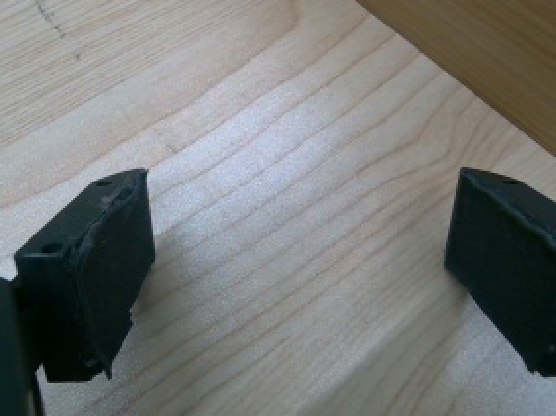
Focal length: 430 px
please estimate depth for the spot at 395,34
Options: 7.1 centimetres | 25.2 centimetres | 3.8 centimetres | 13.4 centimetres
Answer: 13.4 centimetres
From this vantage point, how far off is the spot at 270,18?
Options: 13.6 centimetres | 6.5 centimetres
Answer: 13.6 centimetres
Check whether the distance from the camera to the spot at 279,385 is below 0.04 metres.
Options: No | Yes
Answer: No
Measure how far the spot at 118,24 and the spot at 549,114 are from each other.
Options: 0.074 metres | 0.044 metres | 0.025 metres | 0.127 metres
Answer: 0.127 metres
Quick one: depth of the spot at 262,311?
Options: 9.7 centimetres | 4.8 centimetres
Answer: 9.7 centimetres
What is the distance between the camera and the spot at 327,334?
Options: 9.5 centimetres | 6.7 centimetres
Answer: 9.5 centimetres
